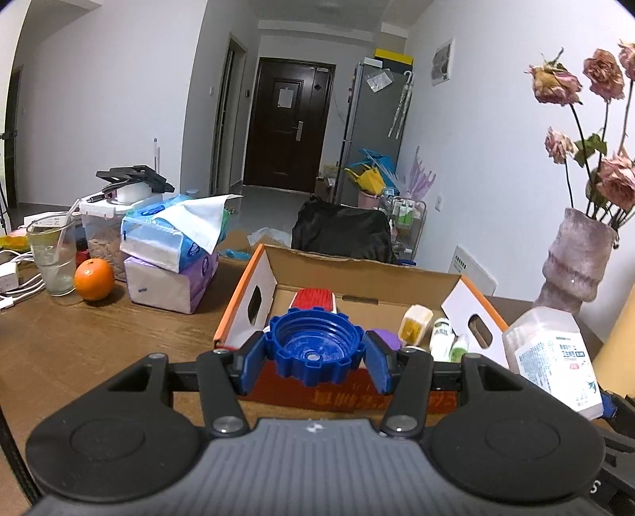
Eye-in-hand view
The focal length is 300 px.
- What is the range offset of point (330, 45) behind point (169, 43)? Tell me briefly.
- 1.76m.
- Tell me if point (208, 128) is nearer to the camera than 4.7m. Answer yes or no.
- yes
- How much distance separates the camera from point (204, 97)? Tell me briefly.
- 2.48m, roughly.
